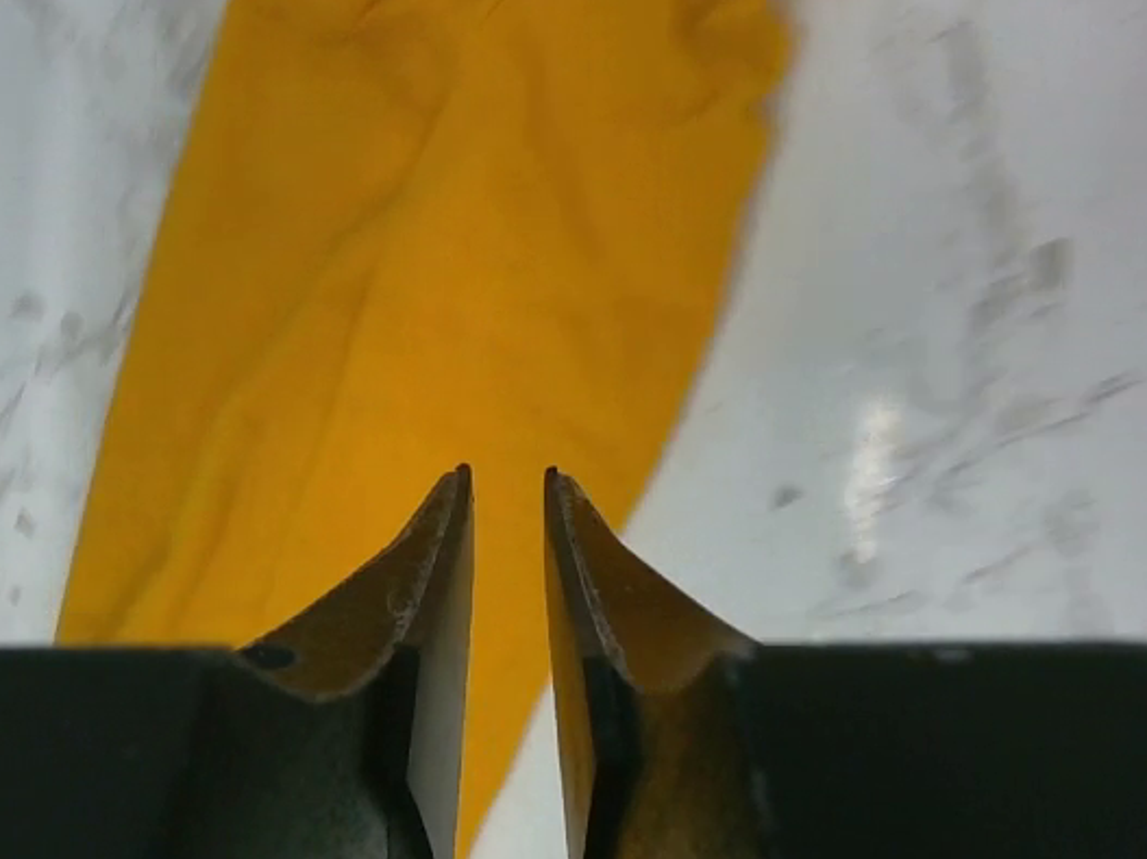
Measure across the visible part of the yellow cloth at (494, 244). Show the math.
Actual size ≈ 19.1 cm
Endpoints: (203, 101), (701, 346)
Size in pixels = √((701 − 203)² + (346 − 101)²) = 555 px
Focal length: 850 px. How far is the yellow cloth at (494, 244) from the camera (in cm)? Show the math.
Distance = focal length × actual size / size in pixels = 850 × 19.1 / 555 = 29.3 cm
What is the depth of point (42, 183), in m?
0.32
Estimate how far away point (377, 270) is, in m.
0.28
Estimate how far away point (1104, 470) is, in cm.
24.4
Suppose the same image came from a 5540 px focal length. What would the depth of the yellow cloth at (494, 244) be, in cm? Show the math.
Distance = focal length × actual size / size in pixels = 5540 × 19.1 / 555 = 190.7 cm
